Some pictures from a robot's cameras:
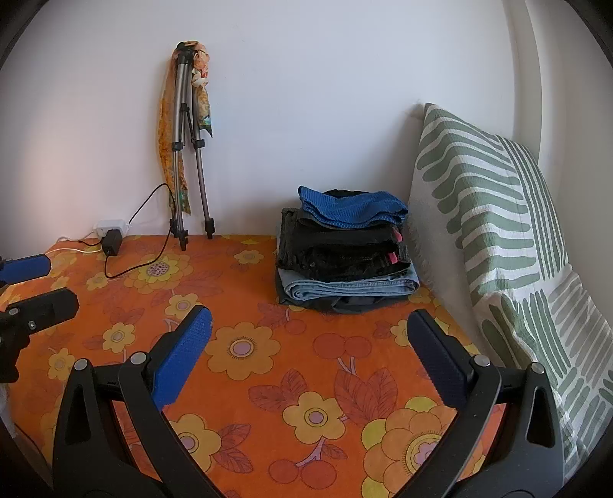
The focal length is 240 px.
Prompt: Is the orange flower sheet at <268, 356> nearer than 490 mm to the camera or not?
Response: Yes.

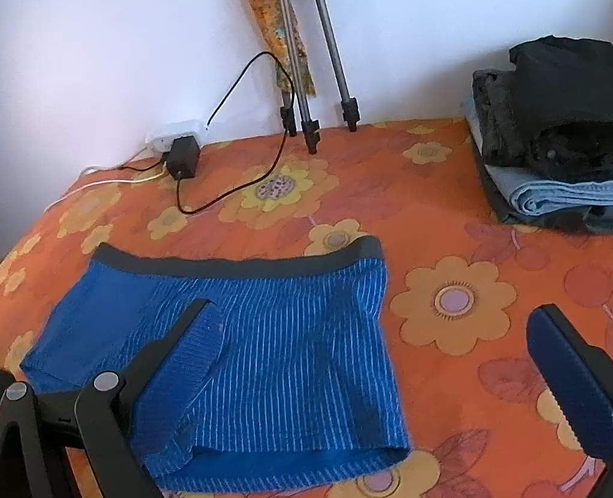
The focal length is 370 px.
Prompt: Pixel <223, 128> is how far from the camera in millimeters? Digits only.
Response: 636

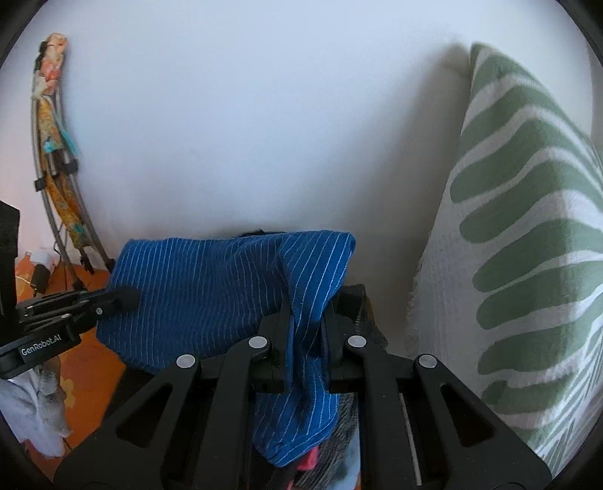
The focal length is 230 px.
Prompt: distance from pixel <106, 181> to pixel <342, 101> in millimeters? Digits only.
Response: 361

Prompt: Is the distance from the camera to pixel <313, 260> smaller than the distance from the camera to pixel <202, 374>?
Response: No.

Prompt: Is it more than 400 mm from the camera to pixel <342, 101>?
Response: No.

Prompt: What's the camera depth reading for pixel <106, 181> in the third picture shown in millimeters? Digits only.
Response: 263

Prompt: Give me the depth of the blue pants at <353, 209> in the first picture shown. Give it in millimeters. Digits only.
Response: 443

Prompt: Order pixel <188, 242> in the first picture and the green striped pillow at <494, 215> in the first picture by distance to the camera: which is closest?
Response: green striped pillow at <494, 215> in the first picture

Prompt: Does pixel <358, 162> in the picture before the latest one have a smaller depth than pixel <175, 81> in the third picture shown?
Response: No.

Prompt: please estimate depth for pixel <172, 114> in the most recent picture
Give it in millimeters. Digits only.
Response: 220

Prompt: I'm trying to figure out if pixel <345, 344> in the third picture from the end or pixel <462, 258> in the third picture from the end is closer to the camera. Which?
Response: pixel <345, 344> in the third picture from the end

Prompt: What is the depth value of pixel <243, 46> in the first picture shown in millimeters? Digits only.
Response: 403

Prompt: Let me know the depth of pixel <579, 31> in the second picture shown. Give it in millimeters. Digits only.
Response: 375

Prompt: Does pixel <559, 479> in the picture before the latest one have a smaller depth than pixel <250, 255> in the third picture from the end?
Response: Yes.

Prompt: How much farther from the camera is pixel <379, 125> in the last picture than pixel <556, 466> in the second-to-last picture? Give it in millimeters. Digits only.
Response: 70

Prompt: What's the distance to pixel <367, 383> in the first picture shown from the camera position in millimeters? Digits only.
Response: 251

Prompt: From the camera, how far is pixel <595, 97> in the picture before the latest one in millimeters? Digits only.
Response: 253

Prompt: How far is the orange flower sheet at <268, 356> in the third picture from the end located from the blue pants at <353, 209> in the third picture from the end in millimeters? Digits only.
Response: 300

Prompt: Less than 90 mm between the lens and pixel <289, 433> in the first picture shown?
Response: No.

